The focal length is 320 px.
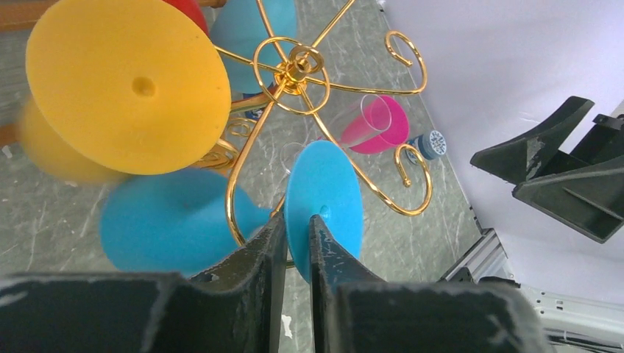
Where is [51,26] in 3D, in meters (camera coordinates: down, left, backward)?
(-0.056, 0.096, -0.116)

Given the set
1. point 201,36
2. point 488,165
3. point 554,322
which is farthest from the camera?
point 554,322

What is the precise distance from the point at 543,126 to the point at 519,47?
1.619ft

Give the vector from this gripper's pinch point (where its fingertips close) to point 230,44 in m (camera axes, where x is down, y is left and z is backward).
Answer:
(-0.146, 0.071, -0.155)

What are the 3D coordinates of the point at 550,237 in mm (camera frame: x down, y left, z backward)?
(146, -588, -771)

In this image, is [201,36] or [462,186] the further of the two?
[462,186]

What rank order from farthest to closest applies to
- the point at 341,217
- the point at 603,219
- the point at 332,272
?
1. the point at 603,219
2. the point at 341,217
3. the point at 332,272

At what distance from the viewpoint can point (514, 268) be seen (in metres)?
0.863

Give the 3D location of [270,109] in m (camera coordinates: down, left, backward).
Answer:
(-0.043, 0.025, -0.196)

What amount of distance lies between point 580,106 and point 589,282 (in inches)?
26.12

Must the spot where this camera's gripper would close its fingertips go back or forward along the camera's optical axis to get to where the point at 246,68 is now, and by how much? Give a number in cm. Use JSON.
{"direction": "forward", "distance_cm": 17.1}

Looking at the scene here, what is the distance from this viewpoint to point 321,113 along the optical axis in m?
0.640

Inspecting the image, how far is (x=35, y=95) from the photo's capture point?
0.360ft

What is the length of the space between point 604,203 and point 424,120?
611 millimetres

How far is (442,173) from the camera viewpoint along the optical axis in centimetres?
81.3

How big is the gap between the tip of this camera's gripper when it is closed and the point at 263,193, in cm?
38.6

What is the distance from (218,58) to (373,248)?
1.765ft

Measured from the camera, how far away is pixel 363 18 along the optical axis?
80.0 centimetres

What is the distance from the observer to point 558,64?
649 mm

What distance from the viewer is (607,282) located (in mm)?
710

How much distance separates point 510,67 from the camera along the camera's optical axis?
0.714 meters

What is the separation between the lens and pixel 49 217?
0.370m

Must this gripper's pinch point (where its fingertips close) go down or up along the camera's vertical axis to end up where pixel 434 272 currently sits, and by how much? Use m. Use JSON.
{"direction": "down", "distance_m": 0.191}

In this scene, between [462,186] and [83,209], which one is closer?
[83,209]

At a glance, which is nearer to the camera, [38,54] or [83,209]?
[38,54]

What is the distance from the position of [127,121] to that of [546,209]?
11.61 inches
